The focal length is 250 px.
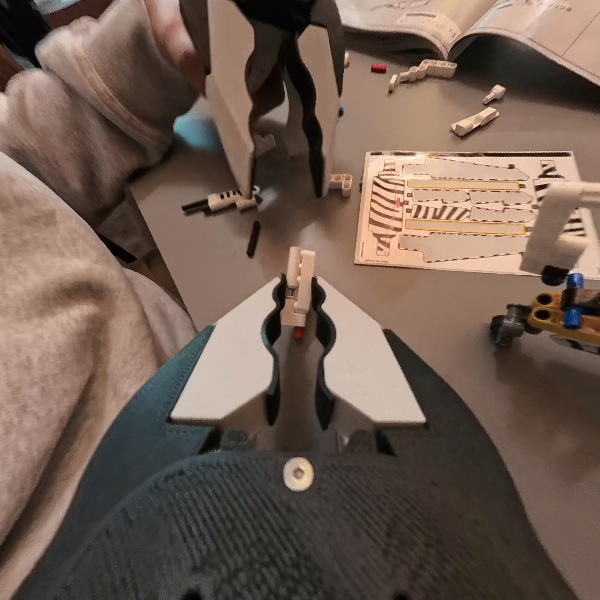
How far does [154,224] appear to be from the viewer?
23.1 centimetres

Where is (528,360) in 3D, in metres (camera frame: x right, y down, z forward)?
(0.126, 0.033, 0.139)

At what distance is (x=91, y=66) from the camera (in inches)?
7.80

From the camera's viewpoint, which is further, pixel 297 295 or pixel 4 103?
pixel 4 103

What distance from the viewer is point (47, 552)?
43 millimetres

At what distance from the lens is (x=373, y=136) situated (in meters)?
0.224

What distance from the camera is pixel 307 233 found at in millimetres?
198

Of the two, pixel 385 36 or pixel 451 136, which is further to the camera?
pixel 385 36

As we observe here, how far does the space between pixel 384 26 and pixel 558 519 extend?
398mm

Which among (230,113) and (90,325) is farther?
(90,325)

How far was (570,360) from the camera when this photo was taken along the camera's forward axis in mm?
135

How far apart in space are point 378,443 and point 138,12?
305 millimetres

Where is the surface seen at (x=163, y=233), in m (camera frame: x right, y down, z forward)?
(-0.122, -0.060, 0.226)

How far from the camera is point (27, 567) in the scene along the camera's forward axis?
11.3 centimetres

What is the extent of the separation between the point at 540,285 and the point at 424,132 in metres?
0.154

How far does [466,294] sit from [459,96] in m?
0.191

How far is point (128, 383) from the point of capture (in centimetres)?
16.4

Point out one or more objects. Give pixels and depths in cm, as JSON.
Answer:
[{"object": "white sticker sheet", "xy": [455, 211], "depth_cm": 18.0}, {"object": "grey tabletop", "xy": [422, 325], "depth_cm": 15.7}, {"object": "black axle", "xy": [253, 238], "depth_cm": 19.9}]
